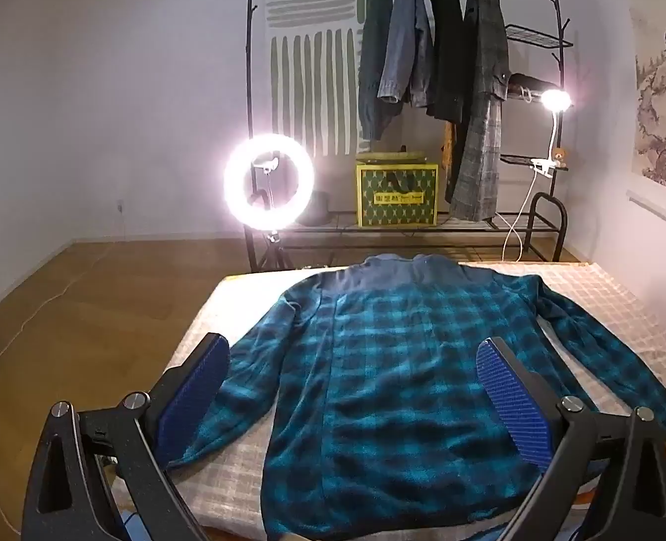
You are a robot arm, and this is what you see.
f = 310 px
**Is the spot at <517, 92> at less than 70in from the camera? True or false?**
true

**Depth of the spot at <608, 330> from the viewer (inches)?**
About 19.3in from the camera.

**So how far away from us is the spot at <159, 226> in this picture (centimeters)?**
185.9cm from the camera.

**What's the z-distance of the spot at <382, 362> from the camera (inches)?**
Looks like 20.7in.

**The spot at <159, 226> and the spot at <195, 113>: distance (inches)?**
About 31.9in, straight-line.

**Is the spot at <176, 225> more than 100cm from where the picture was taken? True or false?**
true

